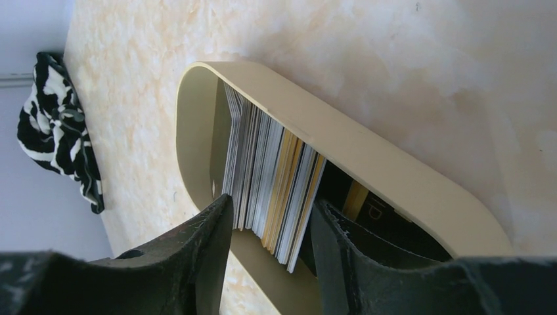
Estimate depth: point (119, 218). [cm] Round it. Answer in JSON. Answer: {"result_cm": 66}
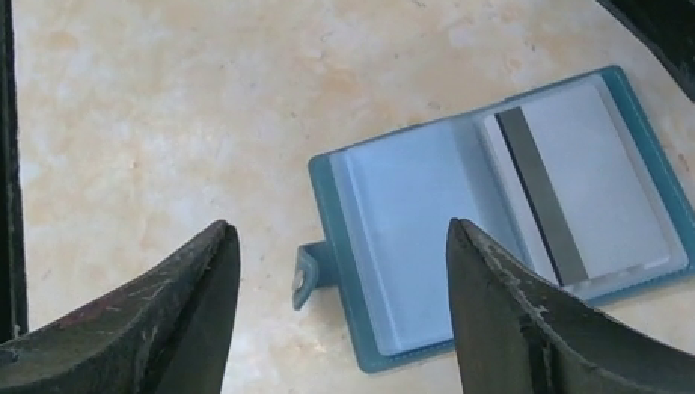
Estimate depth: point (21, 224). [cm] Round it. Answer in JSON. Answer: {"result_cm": 34}
